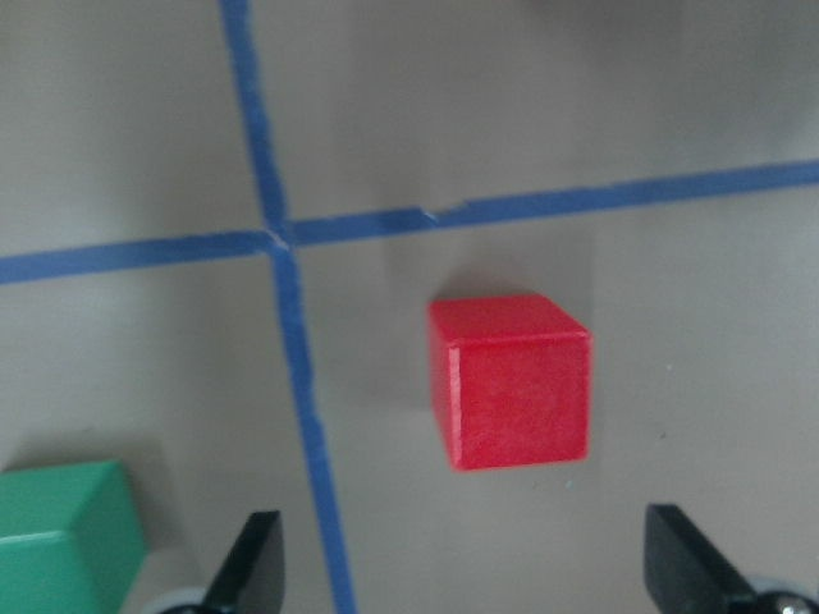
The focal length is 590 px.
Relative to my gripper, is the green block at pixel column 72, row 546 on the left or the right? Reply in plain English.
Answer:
The green block at pixel column 72, row 546? left.
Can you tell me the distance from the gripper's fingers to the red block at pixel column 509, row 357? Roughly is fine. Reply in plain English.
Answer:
approx 6 centimetres
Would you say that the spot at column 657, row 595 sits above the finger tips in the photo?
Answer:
No.
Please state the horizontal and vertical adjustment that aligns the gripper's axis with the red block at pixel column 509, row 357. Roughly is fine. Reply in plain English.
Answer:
Shift 2 centimetres right and 4 centimetres up.
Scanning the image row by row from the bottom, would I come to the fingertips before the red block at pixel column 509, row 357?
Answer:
Yes.
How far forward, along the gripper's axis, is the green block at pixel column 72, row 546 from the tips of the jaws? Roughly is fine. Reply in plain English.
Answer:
4 centimetres more.
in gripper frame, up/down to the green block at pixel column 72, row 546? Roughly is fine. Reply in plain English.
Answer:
You need 3 centimetres down.
